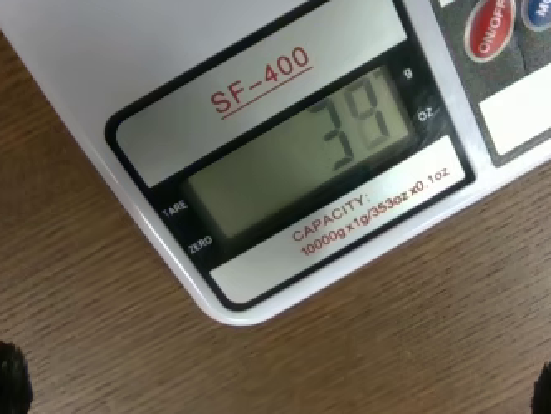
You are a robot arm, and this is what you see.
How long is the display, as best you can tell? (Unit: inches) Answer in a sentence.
Along its longest axis, the display measures 2.0in.
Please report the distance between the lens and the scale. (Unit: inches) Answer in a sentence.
In this image, the depth of the scale is roughly 4.5in.
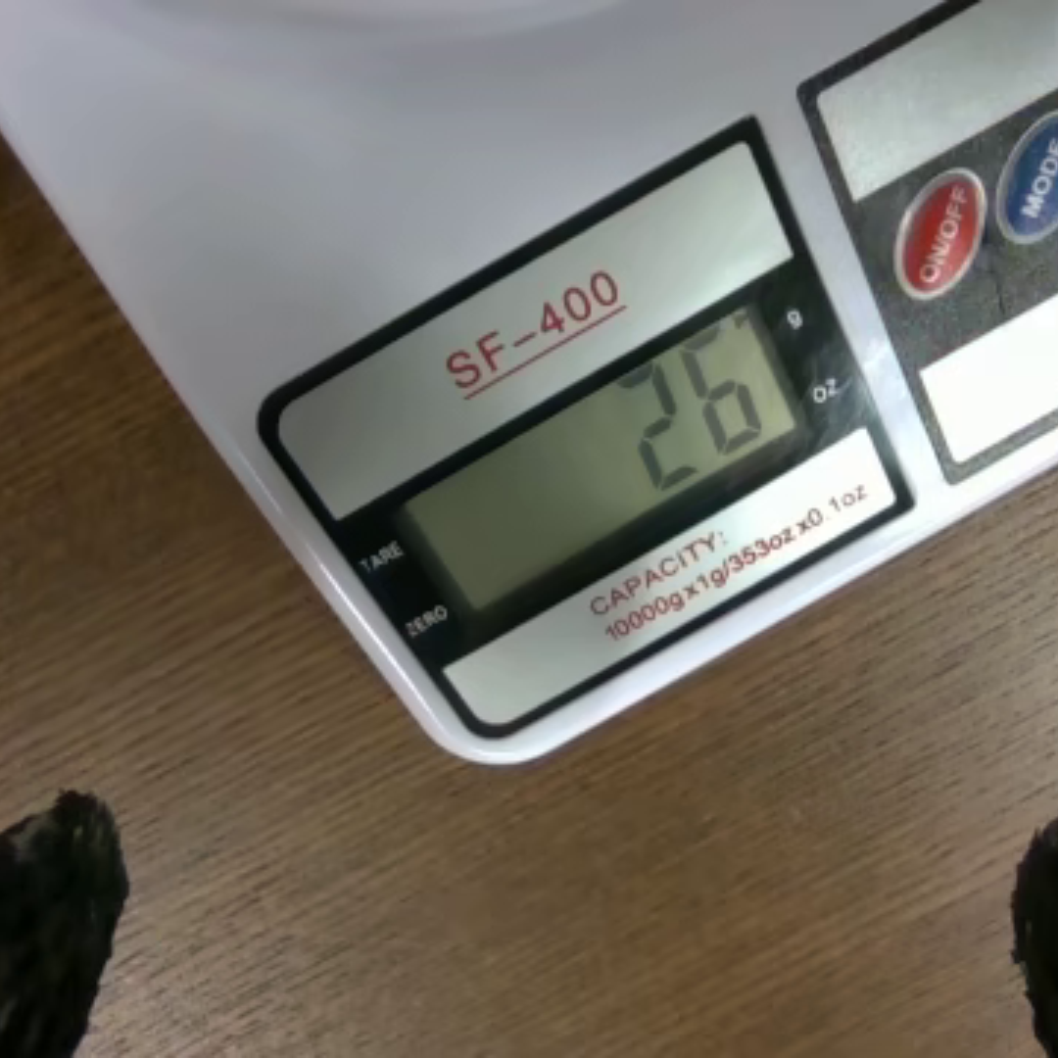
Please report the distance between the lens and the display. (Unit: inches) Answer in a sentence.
In this image, the depth of the display is roughly 4.8in.
